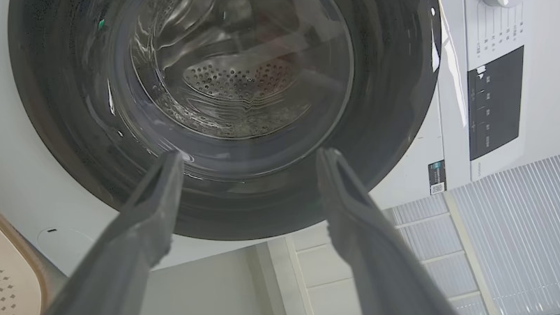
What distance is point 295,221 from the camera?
1.692 ft

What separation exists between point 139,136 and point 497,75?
0.491 metres

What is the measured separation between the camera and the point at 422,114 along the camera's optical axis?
1.390 ft

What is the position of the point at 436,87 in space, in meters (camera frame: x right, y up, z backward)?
(0.204, 0.092, -0.452)

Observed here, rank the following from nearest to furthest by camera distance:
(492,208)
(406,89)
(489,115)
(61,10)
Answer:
(61,10) < (406,89) < (489,115) < (492,208)

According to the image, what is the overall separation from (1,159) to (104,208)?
0.161m

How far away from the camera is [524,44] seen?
44.5 centimetres

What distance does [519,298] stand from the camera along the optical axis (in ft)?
6.375

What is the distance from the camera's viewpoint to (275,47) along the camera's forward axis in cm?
44.8

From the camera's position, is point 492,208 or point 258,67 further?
point 492,208

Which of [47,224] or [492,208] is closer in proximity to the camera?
[47,224]

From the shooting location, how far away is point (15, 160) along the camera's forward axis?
46.6 centimetres

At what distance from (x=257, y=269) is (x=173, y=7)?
5.326 feet

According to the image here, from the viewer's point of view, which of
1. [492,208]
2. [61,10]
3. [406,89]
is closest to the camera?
[61,10]

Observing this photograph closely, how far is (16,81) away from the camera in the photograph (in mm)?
365

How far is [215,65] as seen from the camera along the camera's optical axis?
1.541ft

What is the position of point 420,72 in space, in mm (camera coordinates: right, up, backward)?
(160, 98, -394)

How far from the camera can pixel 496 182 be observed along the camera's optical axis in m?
2.024

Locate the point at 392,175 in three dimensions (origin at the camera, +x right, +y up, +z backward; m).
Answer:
(0.170, -0.026, -0.532)

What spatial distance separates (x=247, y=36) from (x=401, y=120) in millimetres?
224

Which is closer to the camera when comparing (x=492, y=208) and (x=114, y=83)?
(x=114, y=83)

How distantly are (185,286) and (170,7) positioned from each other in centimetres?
92.5
